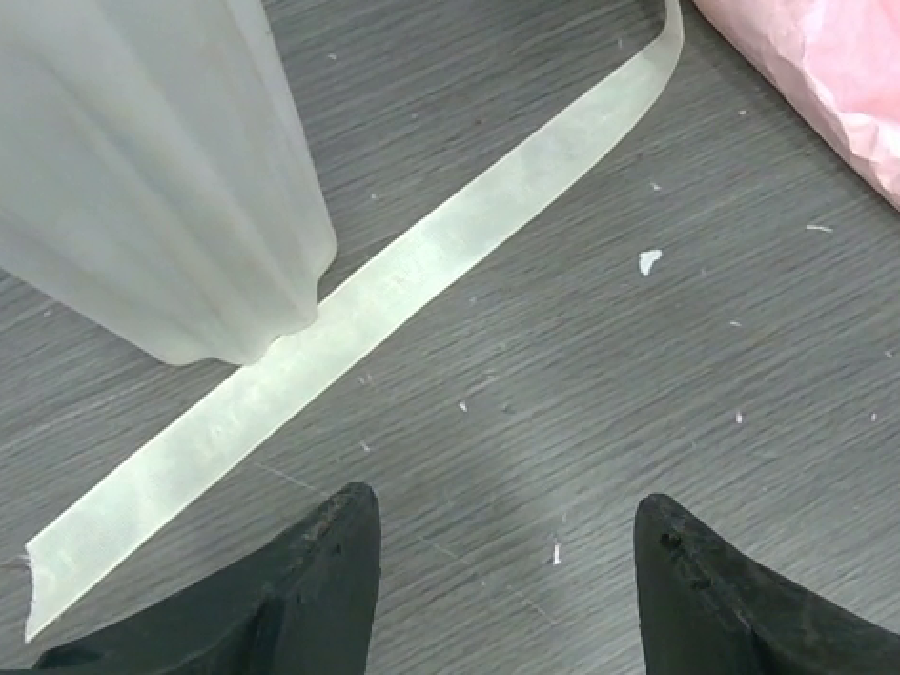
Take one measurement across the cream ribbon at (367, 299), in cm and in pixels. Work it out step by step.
Physical size: about 30.5 cm
Edge pixels: (25, 626), (677, 6)
Size in the image = sqrt((677 - 25)^2 + (626 - 6)^2) = 900 px
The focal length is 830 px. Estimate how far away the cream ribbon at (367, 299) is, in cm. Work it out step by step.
Distance from the camera = focal length * physical size / size in the image = 830 * 30.5 / 900 = 28.1 cm
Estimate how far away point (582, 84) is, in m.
0.293
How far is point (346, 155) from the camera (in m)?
0.281
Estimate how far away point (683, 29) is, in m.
0.300
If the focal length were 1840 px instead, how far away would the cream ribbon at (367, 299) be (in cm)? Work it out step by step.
Distance from the camera = focal length * physical size / size in the image = 1840 * 30.5 / 900 = 62.4 cm
